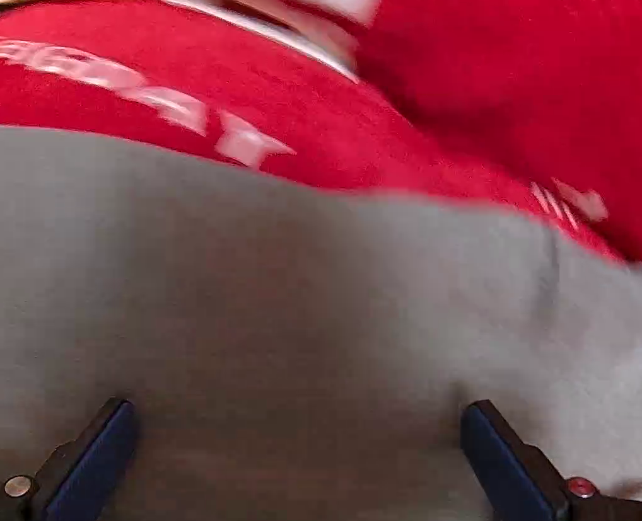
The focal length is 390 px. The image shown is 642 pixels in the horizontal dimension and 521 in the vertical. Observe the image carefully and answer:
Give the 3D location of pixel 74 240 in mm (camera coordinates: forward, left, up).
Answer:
(107, 79, 8)

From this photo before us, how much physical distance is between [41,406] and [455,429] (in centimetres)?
12.8

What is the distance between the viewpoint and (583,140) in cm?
18.8

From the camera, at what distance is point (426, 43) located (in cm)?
20.7

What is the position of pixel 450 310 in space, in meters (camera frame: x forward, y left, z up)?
(0.133, -0.047, -0.017)

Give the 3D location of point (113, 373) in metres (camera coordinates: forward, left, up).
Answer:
(0.096, 0.059, -0.031)

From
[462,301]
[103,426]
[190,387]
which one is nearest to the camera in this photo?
[103,426]

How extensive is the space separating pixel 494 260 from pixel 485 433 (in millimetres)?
80

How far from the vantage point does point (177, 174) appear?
130 mm

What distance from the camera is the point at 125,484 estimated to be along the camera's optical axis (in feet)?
0.274

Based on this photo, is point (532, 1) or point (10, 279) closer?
point (10, 279)

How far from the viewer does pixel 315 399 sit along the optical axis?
108mm

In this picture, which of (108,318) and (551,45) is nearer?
(108,318)

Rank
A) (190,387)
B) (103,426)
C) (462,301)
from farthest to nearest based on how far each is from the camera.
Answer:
(462,301), (190,387), (103,426)

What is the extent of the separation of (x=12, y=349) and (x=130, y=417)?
0.044 metres

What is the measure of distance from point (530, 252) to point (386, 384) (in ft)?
0.321

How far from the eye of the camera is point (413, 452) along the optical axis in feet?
0.347

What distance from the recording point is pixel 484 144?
22.3 cm

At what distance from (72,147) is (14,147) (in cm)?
2.8

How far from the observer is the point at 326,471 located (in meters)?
0.098

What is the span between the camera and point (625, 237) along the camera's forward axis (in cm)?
19.5

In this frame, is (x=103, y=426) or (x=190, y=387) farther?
(x=190, y=387)

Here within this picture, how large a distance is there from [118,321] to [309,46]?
8.24 inches
